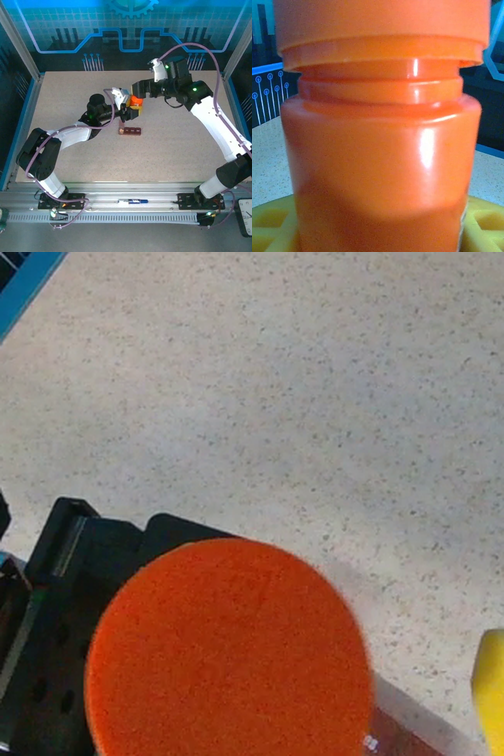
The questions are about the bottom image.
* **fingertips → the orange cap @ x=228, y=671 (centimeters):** 0.7
